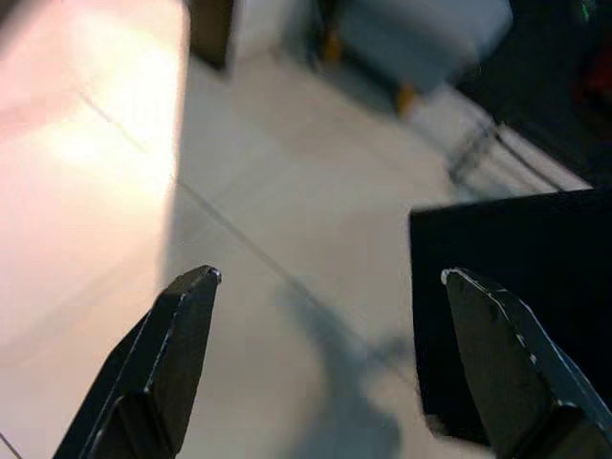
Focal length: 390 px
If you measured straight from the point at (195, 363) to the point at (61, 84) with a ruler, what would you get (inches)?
The distance from the point at (195, 363) to the point at (61, 84) is 42.0 in.
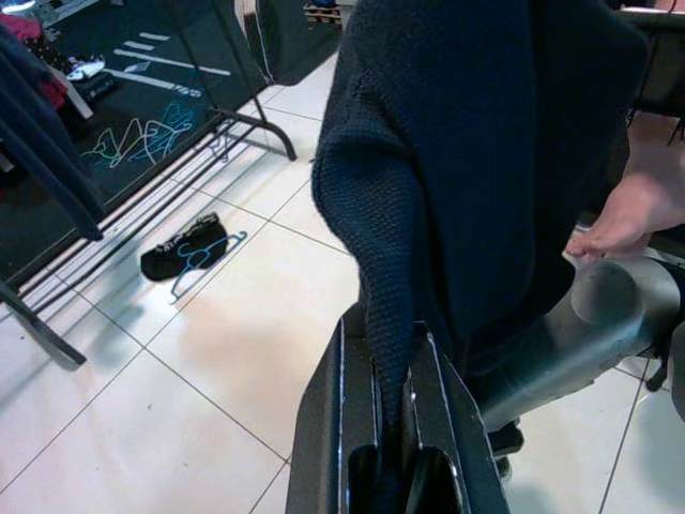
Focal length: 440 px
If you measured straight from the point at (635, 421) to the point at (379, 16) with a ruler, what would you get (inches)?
The distance from the point at (635, 421) to the point at (379, 16) is 39.5 in.
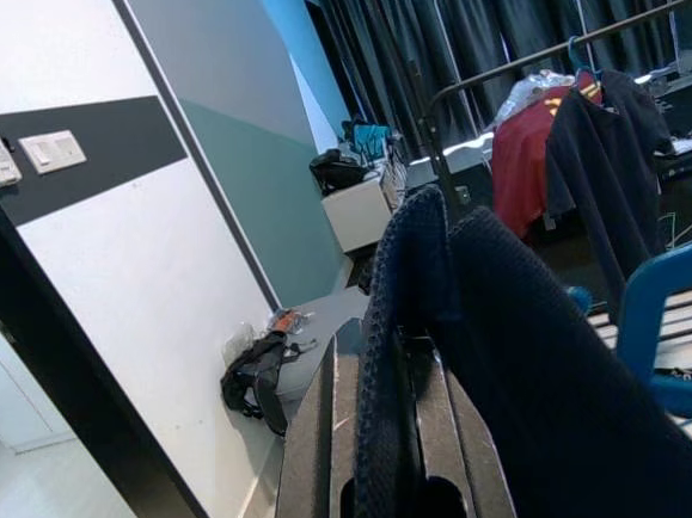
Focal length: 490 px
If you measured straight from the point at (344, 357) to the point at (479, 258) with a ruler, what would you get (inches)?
The distance from the point at (344, 357) to the point at (479, 258) is 1.3 in.
